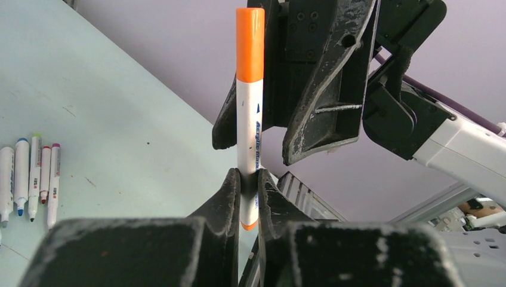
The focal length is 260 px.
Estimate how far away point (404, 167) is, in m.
0.608
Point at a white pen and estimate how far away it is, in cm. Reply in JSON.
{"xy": [36, 155], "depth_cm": 33.6}
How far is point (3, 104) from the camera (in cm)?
36.4
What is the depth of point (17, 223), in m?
0.285
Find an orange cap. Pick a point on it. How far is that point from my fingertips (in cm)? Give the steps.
Where the fingertips would meet: at (250, 174), depth ≈ 14.9 cm
Orange cap: at (250, 16), depth ≈ 10.4 cm
Ahead = object depth - fingertip depth = 10.4 - 14.9 = -4.5 cm
Right of the fingertips ≈ 0.1 cm
Down from the fingertips ≈ -7.0 cm
Distance = sqrt(ahead^2 + right^2 + down^2) = sqrt((-4.5)^2 + 0.1^2 + (-7.0)^2) = 8.3 cm
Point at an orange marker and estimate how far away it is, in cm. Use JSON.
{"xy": [248, 88], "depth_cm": 11.7}
